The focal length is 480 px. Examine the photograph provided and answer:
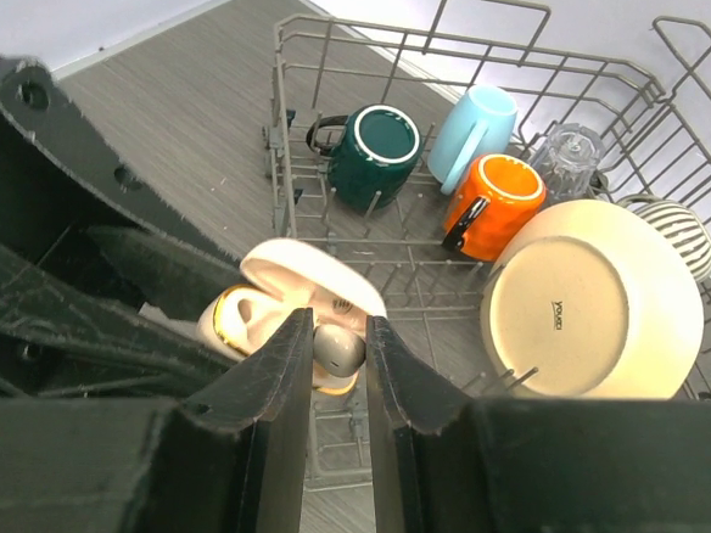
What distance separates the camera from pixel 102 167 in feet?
0.472

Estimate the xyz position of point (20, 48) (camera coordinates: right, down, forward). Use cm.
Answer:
(-42.2, -27.5, 58.8)

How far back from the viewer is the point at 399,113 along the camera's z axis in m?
0.495

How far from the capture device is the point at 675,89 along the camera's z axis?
57.6cm

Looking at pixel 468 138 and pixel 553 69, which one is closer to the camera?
pixel 468 138

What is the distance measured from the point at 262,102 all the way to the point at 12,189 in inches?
21.21

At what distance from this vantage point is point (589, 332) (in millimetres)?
370

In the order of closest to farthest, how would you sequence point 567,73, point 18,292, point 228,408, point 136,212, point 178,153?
point 228,408
point 18,292
point 136,212
point 178,153
point 567,73

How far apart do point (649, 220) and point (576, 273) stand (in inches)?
7.68

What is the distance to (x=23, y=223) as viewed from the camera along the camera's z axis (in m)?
0.142

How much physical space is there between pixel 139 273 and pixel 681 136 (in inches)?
26.99

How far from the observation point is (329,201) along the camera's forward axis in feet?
1.680

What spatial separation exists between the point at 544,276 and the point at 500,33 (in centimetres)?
43.6

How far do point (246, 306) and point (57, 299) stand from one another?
5.2 centimetres

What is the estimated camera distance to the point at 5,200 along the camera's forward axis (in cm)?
13.6

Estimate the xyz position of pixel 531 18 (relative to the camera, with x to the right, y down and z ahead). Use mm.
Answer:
(237, -334, 645)

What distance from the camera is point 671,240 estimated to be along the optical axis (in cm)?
49.6

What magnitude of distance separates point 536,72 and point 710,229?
1.027 feet

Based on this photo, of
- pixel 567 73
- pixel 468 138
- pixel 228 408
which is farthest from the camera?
pixel 567 73

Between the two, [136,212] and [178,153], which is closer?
[136,212]

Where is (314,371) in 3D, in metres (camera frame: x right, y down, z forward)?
(-0.013, 0.034, 0.154)

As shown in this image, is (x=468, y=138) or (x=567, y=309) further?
(x=468, y=138)

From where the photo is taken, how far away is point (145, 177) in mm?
534
